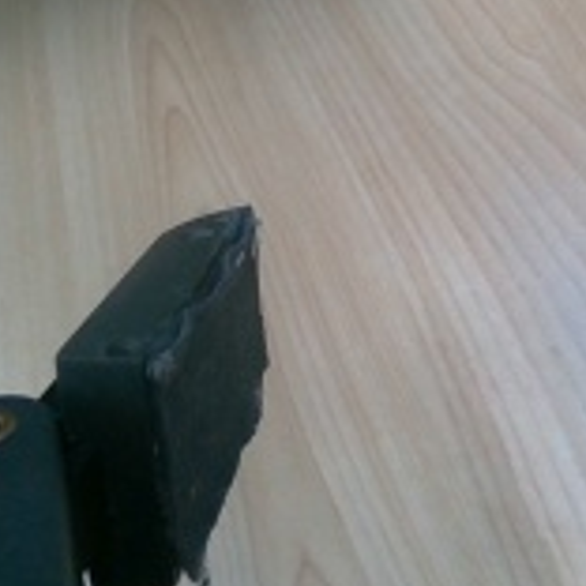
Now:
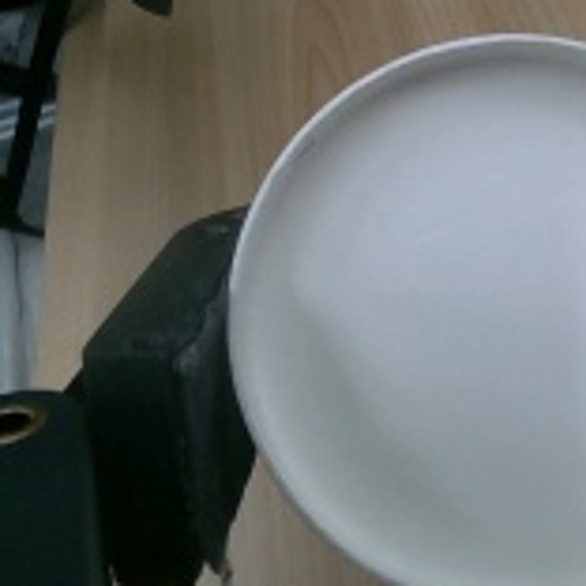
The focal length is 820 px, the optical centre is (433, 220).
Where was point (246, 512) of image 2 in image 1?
hidden
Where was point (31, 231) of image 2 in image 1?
out of view
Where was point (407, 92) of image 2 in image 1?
moved
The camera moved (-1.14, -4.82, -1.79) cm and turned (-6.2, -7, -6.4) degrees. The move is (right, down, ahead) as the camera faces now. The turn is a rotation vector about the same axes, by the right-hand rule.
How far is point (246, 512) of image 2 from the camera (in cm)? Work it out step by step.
Match in image 1: hidden, so can't triangulate
Estimated depth ≈ 25.5 cm
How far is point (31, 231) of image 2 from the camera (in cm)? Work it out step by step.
Match in image 1: out of view, so can't triangulate
Estimated depth ≈ 41.1 cm
